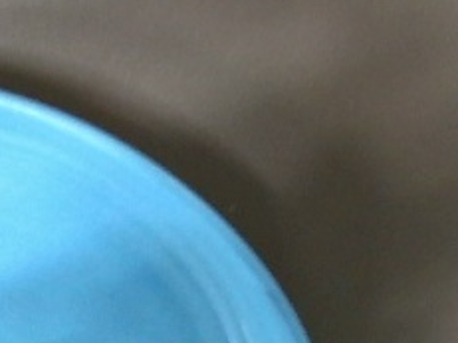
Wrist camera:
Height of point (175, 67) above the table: 0.0 cm
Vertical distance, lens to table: 16.7 cm
